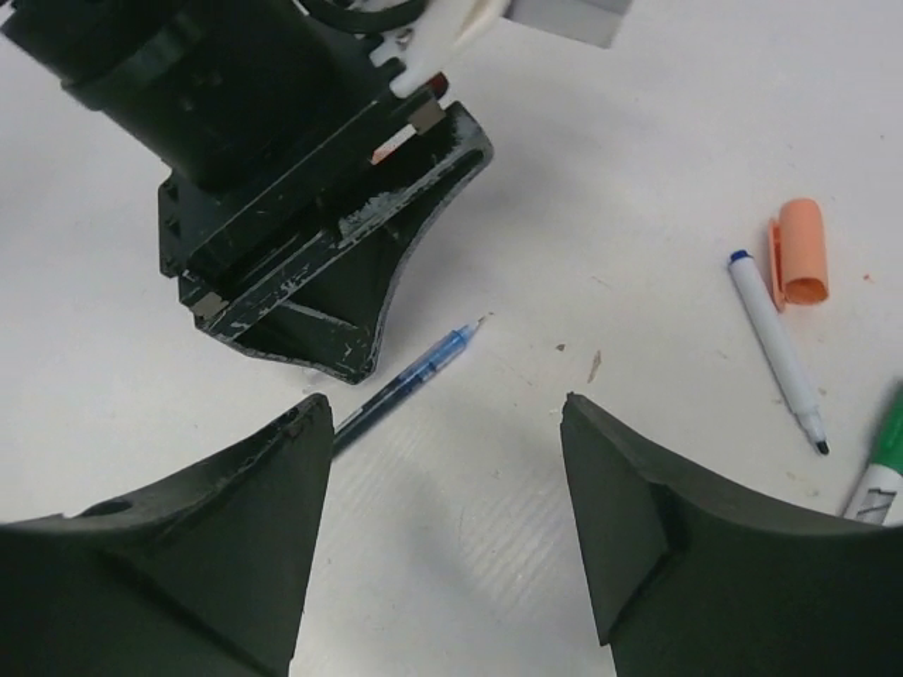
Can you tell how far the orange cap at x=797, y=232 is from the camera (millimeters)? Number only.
218

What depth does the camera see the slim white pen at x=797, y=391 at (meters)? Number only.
0.205

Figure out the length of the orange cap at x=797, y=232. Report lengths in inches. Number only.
1.7

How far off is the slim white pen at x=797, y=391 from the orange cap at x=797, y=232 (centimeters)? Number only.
6.4

